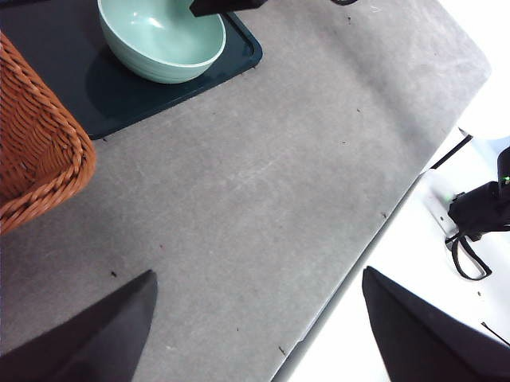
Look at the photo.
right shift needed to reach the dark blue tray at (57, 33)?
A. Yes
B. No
B
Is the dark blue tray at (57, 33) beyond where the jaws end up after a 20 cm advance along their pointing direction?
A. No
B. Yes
B
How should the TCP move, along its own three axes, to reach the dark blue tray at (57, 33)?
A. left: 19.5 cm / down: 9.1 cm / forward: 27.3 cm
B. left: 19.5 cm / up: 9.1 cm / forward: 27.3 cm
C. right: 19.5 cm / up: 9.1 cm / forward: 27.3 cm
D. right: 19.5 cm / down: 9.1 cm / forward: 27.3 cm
B
